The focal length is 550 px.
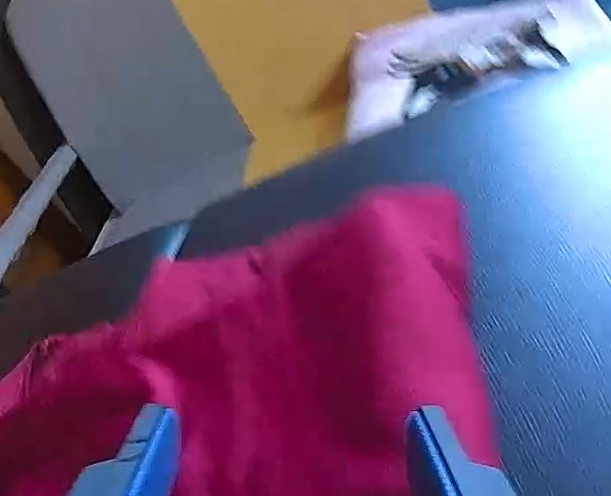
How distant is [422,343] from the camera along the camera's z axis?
0.646ft

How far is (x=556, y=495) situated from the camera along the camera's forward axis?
0.15 m

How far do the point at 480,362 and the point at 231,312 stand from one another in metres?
0.12

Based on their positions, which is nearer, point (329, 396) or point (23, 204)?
point (329, 396)

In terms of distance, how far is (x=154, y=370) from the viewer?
26.7 centimetres

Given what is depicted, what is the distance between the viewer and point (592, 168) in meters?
0.24

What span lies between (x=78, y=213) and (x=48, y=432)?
3.288 ft

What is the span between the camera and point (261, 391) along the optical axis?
0.750 ft

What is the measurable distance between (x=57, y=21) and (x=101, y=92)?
0.17 metres

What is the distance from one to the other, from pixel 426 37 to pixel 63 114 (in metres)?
0.73

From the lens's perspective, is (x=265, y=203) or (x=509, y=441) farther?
(x=265, y=203)

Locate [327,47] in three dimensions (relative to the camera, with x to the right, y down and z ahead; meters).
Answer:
(0.037, -0.327, 0.844)

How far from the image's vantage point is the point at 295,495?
0.619ft

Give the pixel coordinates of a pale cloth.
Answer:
[459,50]

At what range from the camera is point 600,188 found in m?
0.23

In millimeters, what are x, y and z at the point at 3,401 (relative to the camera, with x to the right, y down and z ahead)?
(-233, 118, 362)

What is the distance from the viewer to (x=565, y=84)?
299 millimetres

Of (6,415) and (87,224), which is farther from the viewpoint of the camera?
(87,224)
